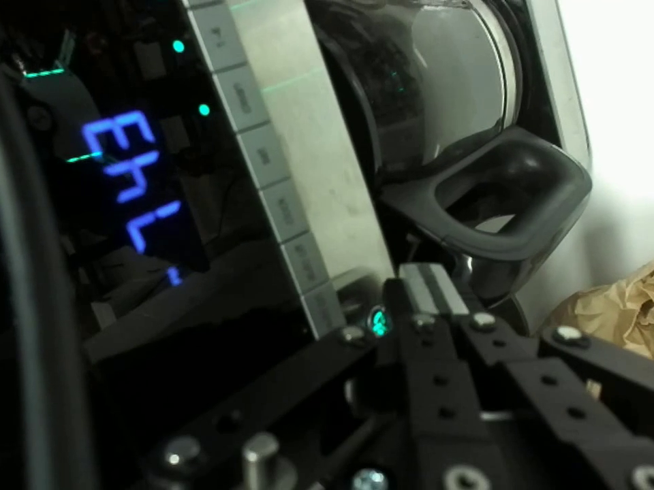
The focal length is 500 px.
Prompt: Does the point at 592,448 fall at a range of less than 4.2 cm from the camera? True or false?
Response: false

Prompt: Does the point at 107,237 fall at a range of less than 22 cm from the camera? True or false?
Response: true

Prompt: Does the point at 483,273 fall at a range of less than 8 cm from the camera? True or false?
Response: false

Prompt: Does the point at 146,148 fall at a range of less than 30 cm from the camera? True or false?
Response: true

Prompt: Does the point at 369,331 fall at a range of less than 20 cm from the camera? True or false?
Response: true

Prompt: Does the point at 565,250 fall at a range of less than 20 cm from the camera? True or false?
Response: false

